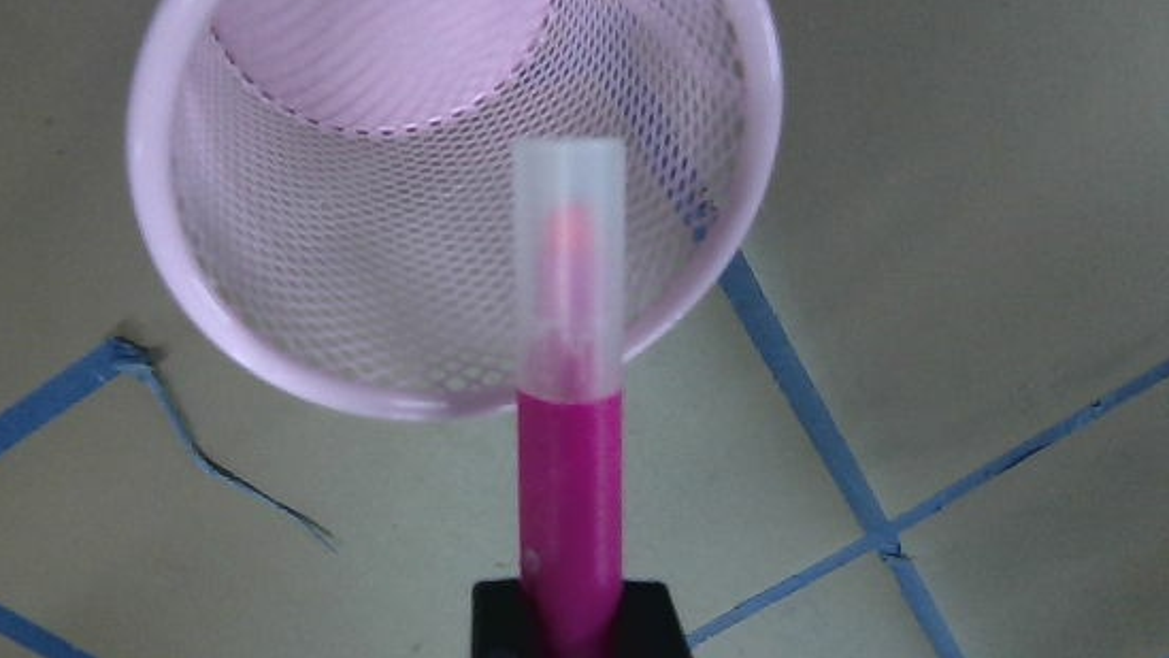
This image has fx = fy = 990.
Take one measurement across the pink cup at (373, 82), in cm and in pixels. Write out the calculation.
True size ≈ 8.7 cm
Edges: (153, 21), (764, 192)
Size in the image = sqrt((764 - 153)^2 + (192 - 21)^2) = 634 px
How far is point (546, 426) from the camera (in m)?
0.143
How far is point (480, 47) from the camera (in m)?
0.224
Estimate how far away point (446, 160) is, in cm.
21.7
